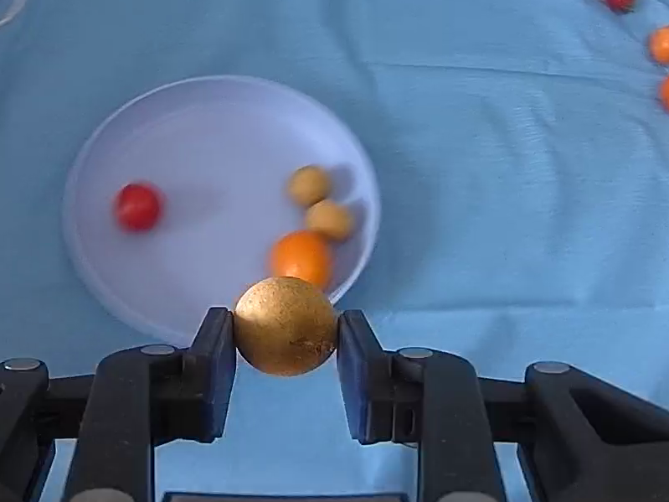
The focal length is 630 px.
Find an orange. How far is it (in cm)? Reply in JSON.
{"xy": [301, 256], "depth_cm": 35.1}
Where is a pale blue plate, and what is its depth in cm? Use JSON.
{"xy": [173, 133], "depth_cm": 41.5}
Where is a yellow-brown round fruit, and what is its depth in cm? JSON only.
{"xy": [286, 326], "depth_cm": 13.4}
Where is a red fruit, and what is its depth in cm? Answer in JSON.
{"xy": [137, 207], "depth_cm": 36.6}
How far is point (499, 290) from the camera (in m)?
0.374
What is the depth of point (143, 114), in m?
0.412
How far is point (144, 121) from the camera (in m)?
0.412
